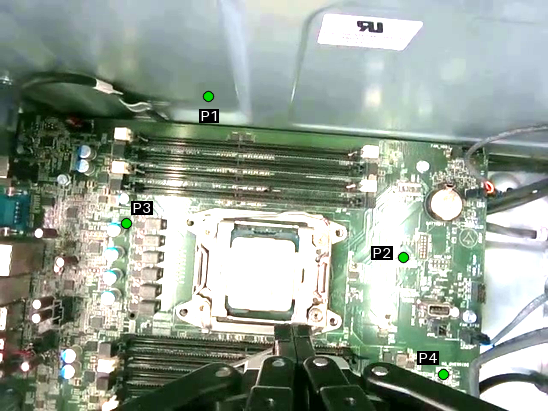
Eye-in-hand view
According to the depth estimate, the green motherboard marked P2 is 216 mm from the camera.
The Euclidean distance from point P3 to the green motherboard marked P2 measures 177 mm.
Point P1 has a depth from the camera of 181 mm.
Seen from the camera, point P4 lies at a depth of 214 mm.
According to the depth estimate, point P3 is 212 mm from the camera.
